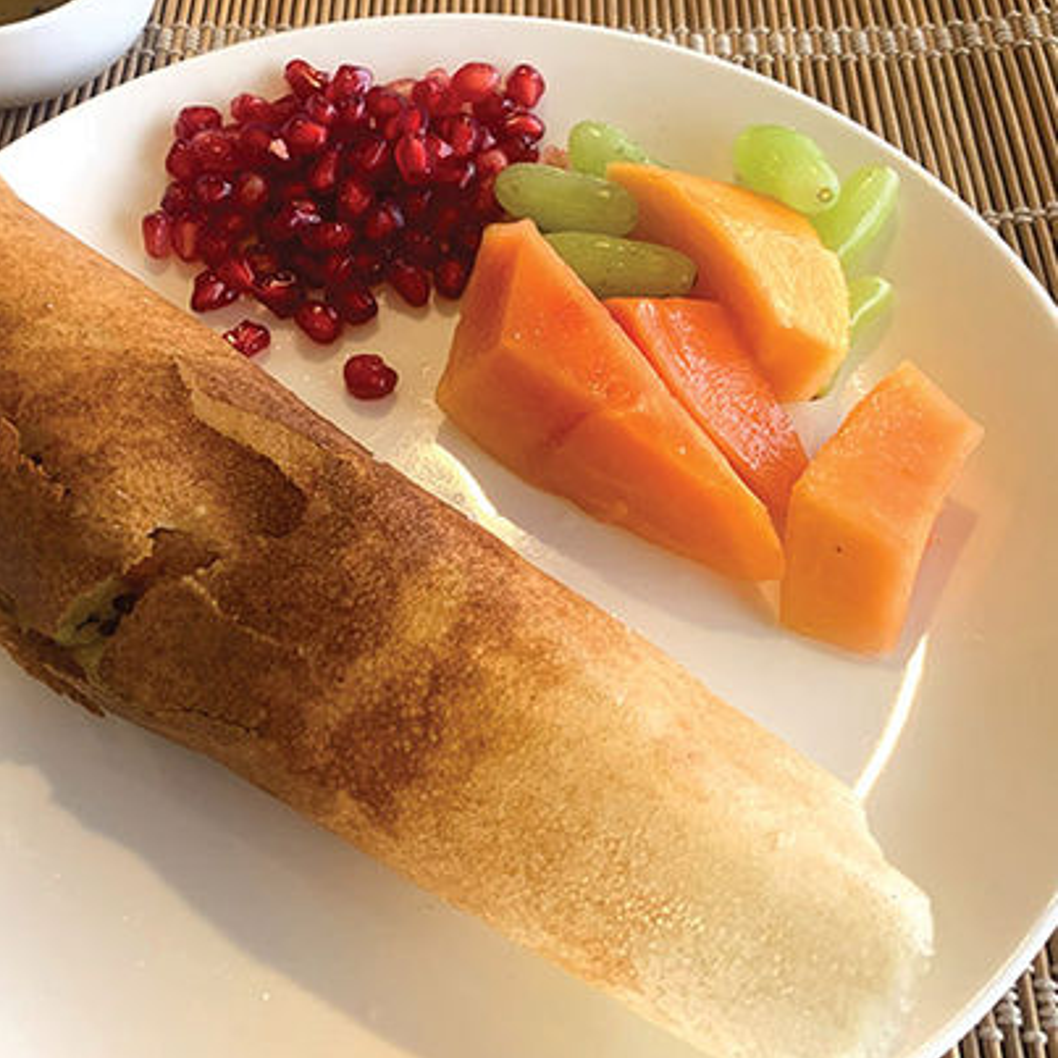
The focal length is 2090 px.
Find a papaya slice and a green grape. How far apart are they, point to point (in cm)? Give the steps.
Papaya slice: at (592, 410), depth ≈ 42.2 cm
Green grape: at (623, 263), depth ≈ 44.9 cm
Offset in the image plane ≈ 3.3 cm
Depth offset = 44.9 - 42.2 = 2.7 cm
Straight-line distance = √(offset in the image plane² + depth offset²) = √(3.3² + 2.7²) = 4.3 cm
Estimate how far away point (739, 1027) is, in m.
0.35
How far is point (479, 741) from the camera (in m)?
0.36
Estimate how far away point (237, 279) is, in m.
0.47
